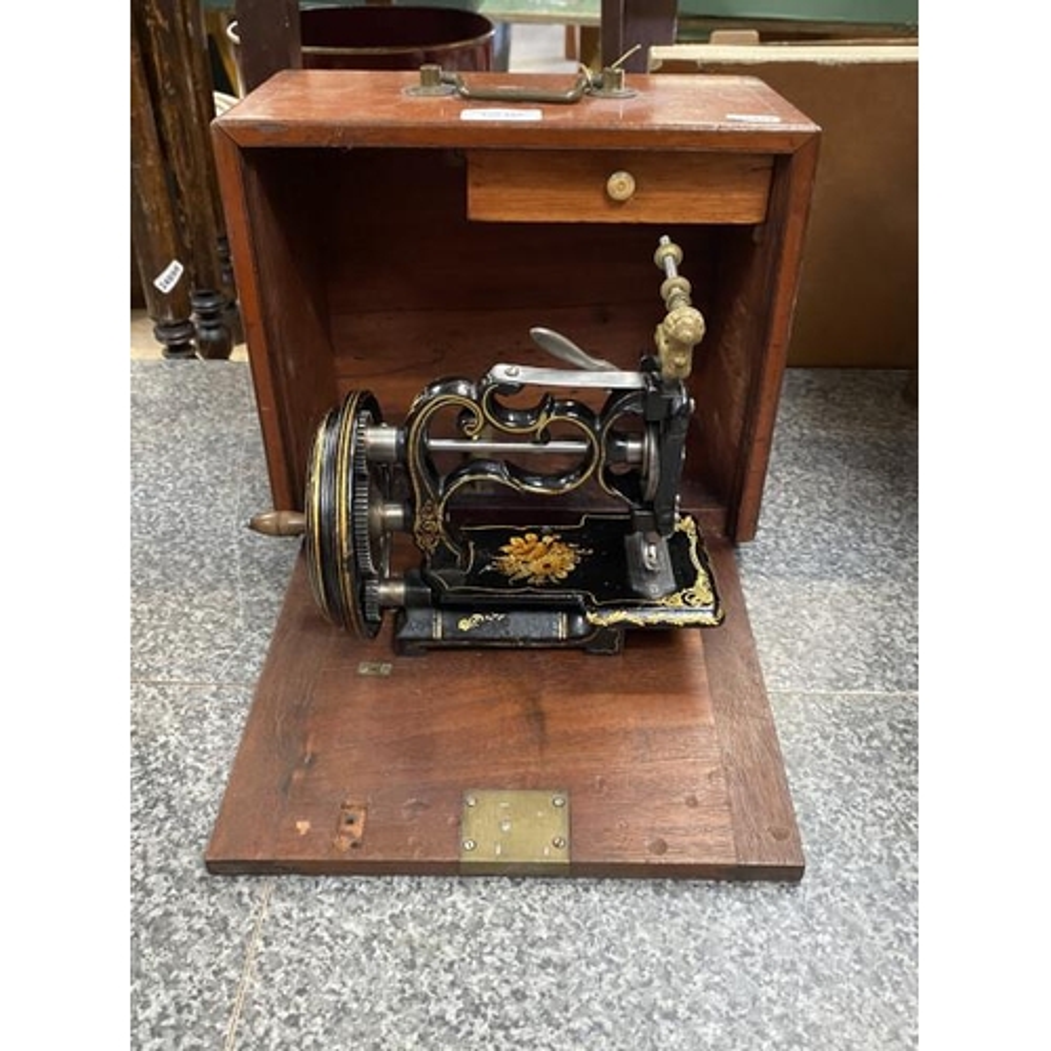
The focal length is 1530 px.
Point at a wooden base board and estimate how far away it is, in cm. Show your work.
Location: (505, 732)
Edge pixels: (236, 757), (778, 749)
Size in pixels = sqrt((778 - 236)^2 + (757 - 749)^2) = 542 px
Real size: about 31.4 cm
Depth = focal length * real size / size in pixels = 1530 * 31.4 / 542 = 88.6 cm
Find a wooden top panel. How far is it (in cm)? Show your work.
Location: (560, 125)
Edge pixels: (228, 112), (816, 129)
Size in pixels = sqrt((816 - 228)^2 + (129 - 112)^2) = 588 px
Real size: about 34.4 cm
Depth = focal length * real size / size in pixels = 1530 * 34.4 / 588 = 89.5 cm
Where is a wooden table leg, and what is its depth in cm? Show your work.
Location: (156, 219)
Edge pixels: (131, 34), (173, 354)
Size in pixels = sqrt((173 - 131)^2 + (354 - 34)^2) = 323 px
Real size: about 30.1 cm
Depth = focal length * real size / size in pixels = 1530 * 30.1 / 323 = 142.6 cm
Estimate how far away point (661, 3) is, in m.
1.072
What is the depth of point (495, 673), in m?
0.934
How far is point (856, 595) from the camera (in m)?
1.017
